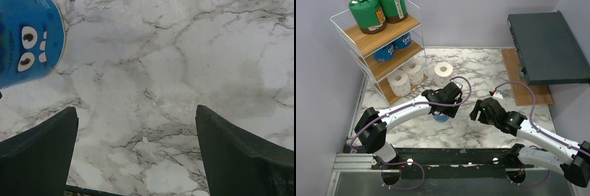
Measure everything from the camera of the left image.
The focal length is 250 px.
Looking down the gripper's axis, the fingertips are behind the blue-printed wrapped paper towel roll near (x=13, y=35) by 0.09 metres.
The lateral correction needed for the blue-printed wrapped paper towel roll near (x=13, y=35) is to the left.
